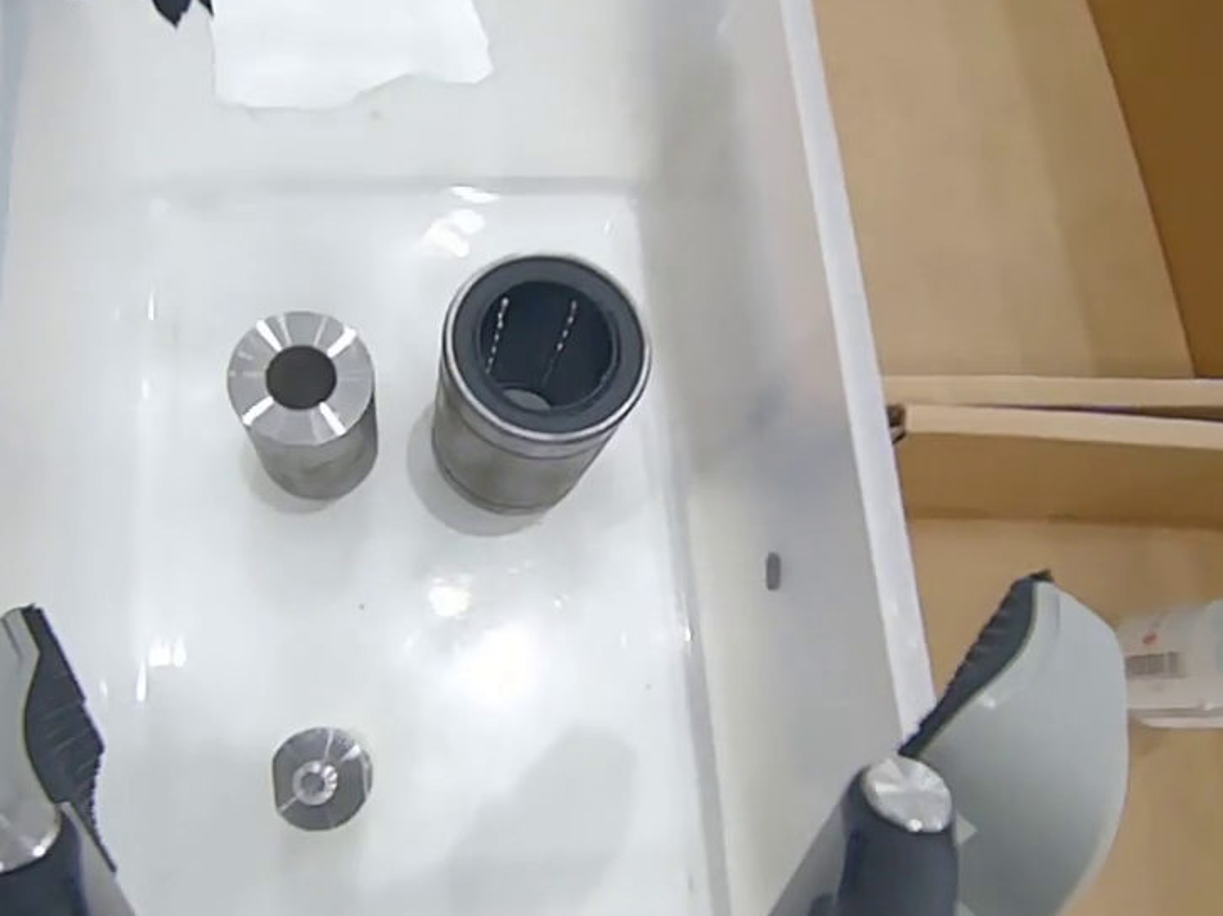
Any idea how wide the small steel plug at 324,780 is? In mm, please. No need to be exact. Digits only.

24

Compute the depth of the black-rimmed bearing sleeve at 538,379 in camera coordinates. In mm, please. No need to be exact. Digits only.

236

